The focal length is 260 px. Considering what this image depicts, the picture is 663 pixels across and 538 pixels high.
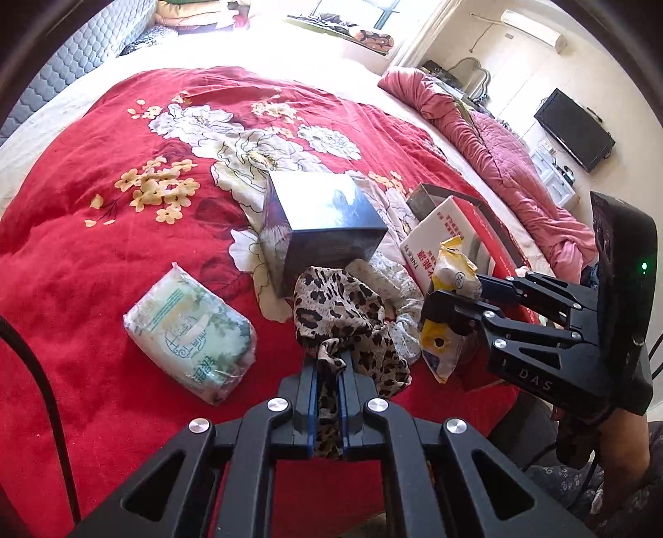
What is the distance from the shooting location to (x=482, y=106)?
1.913m

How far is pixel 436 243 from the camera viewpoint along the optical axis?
9.09 inches

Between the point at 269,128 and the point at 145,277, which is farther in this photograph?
the point at 269,128

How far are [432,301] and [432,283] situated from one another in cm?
1.4

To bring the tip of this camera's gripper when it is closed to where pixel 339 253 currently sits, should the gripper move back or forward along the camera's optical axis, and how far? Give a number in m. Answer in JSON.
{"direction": "forward", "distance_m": 0.050}

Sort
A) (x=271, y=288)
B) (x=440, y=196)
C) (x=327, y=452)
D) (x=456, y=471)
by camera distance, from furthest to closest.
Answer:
(x=440, y=196)
(x=271, y=288)
(x=327, y=452)
(x=456, y=471)

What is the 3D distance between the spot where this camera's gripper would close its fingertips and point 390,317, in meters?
0.103

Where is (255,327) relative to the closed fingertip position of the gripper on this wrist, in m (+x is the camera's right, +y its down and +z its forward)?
(-0.052, -0.008, 0.043)

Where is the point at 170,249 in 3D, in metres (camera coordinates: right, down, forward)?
(-0.122, -0.031, 0.167)

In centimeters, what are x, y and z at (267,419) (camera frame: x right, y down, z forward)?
(-2.0, 4.1, 7.2)

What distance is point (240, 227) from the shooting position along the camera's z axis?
21.7cm

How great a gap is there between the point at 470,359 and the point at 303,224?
0.192 m

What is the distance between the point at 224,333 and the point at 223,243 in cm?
9.2

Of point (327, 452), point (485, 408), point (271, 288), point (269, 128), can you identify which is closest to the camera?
point (327, 452)

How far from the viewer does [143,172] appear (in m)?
0.187

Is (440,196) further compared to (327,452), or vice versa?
(440,196)

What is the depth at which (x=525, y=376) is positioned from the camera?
9.4cm

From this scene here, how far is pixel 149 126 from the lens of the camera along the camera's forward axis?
0.228 metres

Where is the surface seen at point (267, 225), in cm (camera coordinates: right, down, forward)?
(-4.8, -5.1, 19.3)

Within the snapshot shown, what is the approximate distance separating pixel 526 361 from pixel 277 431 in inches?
4.59

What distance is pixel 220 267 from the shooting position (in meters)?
0.181

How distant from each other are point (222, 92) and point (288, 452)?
0.510 metres

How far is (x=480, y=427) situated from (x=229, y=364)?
25.9cm

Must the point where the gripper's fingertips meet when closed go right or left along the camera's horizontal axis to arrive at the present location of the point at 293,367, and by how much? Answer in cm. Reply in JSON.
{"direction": "left", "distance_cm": 2.5}

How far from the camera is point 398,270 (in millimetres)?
216

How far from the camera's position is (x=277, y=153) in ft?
0.939

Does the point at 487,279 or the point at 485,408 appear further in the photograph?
the point at 485,408
